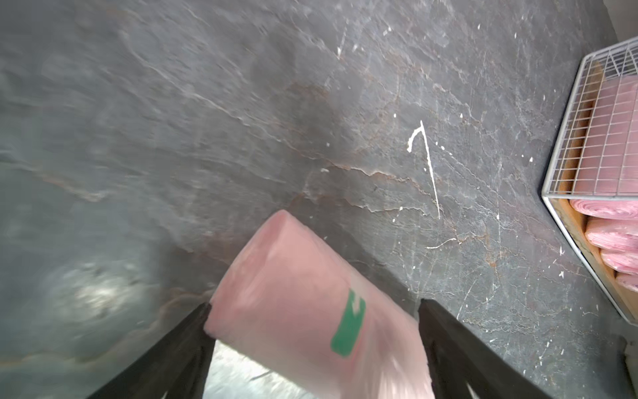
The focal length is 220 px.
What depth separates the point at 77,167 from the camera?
87 mm

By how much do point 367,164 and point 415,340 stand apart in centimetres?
9.3

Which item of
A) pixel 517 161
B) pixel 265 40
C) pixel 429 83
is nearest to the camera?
pixel 265 40

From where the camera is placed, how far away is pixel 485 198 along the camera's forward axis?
0.639ft

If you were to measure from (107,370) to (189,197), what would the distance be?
0.233 ft

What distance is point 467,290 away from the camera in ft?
0.599

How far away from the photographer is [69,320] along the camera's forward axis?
0.085 metres

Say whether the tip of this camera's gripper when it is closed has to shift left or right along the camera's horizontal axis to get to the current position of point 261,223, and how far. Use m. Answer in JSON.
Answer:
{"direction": "left", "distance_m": 0.030}

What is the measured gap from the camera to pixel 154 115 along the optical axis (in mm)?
97

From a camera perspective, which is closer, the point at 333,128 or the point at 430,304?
the point at 430,304

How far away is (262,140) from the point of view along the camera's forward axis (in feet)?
0.382

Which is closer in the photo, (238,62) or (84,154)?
(84,154)

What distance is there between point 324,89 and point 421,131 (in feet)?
0.265

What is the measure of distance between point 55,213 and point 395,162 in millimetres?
169

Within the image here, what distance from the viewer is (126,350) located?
92 millimetres

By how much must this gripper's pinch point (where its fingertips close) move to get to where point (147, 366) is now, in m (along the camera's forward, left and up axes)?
(-0.030, 0.050, 0.002)

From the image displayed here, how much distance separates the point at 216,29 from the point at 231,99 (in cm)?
3.2

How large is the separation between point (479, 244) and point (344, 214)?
136 mm

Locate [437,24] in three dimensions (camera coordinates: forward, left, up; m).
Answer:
(0.173, -0.093, 0.121)

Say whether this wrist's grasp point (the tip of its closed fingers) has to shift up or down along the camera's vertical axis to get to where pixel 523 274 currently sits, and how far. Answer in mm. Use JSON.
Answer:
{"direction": "down", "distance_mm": 26}

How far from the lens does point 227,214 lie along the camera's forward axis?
4.29 inches

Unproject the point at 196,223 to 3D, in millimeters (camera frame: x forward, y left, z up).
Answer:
(103, 56, -14)

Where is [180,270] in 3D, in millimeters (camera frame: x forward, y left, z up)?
(100, 62, -34)

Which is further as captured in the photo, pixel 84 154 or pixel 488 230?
pixel 488 230

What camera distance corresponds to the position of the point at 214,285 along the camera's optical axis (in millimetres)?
106

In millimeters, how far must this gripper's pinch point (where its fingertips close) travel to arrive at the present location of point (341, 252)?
45

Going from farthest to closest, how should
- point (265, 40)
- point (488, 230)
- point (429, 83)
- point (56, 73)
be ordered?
1. point (488, 230)
2. point (429, 83)
3. point (265, 40)
4. point (56, 73)
